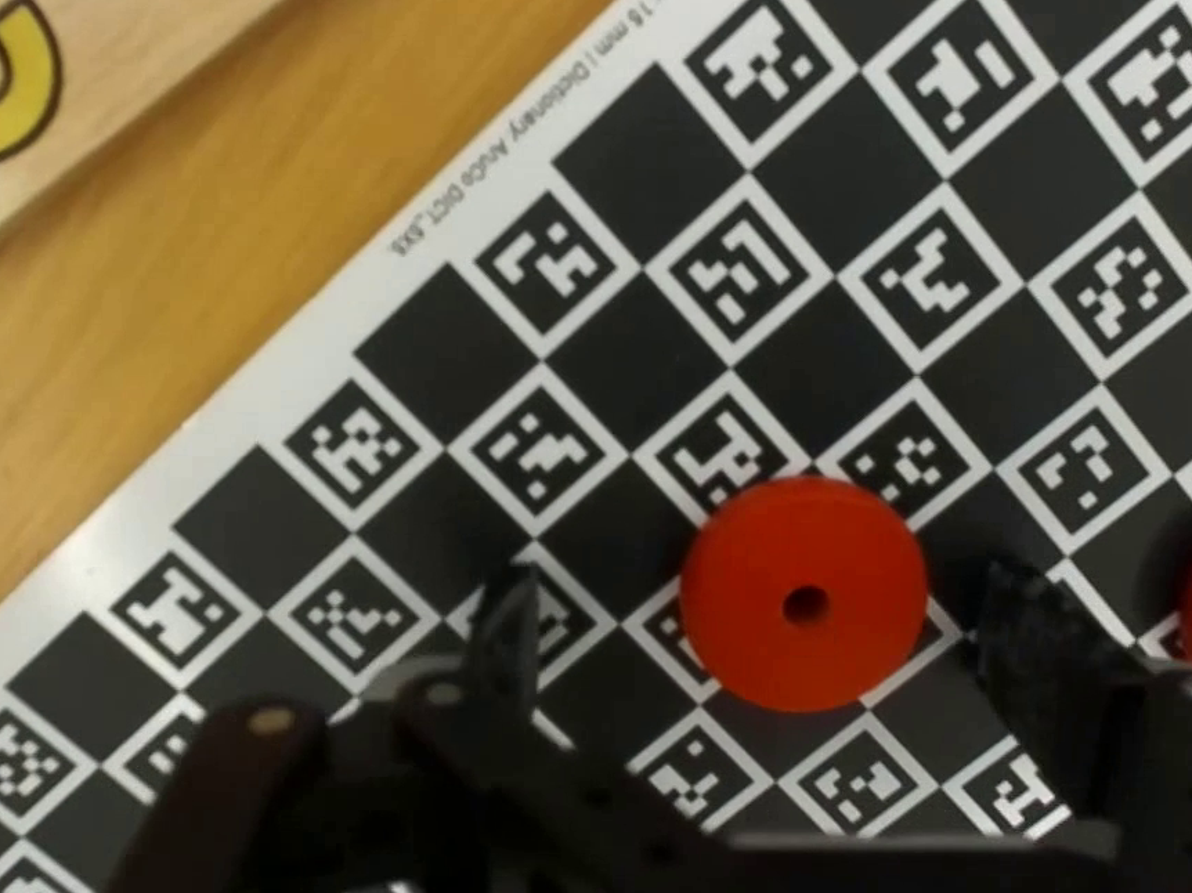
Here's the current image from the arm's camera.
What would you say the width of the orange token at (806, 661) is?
About 3.7 centimeters.
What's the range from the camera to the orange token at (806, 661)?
I'd estimate 15.5 centimeters.
